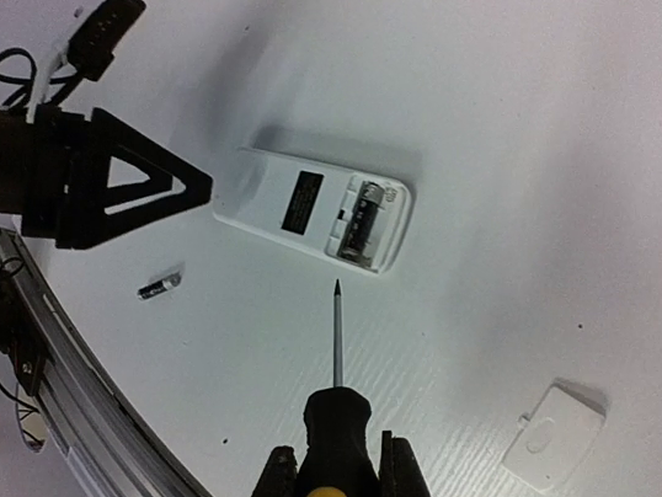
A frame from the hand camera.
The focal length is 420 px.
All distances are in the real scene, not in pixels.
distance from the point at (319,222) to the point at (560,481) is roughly 19.3 centimeters
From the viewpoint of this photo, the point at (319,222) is 24.0 centimeters away.
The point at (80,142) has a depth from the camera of 17.0 centimeters.
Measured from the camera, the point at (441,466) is 19.9 centimeters away.
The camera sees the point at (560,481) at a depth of 16.8 centimeters.
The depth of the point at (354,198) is 23.4 centimeters.
